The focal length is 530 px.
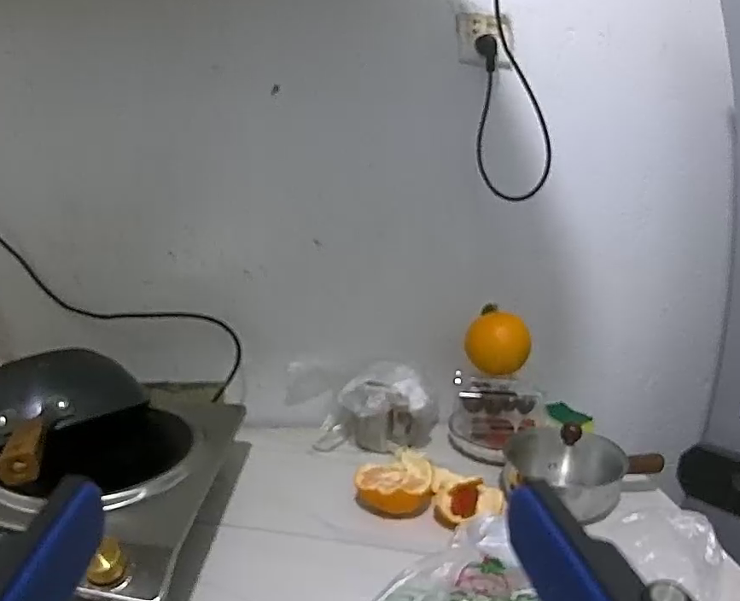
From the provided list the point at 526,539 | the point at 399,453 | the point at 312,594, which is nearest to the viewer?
the point at 526,539

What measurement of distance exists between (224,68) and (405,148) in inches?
12.02

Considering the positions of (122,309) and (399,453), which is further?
(122,309)

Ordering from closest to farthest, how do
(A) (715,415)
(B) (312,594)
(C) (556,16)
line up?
(B) (312,594), (A) (715,415), (C) (556,16)

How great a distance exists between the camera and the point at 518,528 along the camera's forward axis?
10.9 cm

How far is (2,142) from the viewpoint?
692 mm

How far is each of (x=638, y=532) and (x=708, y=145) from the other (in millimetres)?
816

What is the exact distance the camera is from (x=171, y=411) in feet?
2.147

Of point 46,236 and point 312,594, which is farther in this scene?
point 46,236

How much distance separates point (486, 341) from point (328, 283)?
260mm

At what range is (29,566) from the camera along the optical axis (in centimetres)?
6.8

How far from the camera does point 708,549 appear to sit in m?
0.327

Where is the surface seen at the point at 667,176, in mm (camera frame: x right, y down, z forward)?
(562, -239, 848)

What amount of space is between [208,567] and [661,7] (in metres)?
1.177

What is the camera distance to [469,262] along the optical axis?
0.829 meters

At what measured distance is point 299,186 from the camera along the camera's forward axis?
777 millimetres

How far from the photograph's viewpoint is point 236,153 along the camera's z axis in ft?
2.482

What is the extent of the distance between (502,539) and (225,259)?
1.868 ft

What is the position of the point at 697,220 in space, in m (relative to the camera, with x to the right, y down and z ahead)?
(0.644, -0.166, 0.870)

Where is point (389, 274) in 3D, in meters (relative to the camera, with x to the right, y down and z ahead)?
(0.031, -0.041, 0.817)

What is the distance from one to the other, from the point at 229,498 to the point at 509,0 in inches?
34.71

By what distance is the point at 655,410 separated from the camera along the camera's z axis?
0.928m

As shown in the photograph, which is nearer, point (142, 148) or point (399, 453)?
point (399, 453)
